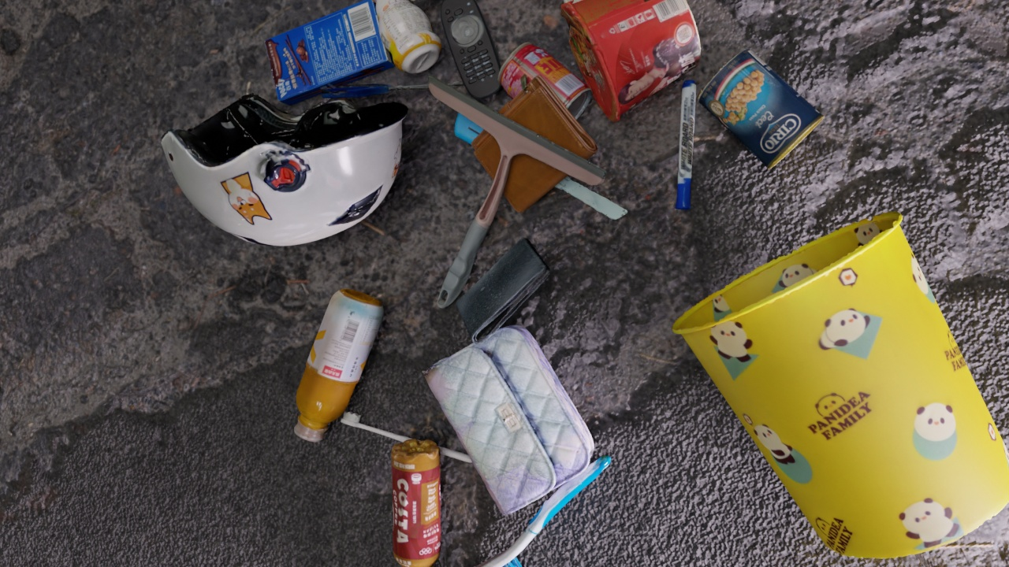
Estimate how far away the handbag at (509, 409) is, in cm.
83.4
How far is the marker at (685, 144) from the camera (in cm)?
81.9
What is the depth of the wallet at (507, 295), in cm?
83.5
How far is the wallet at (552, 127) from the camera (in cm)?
81.8
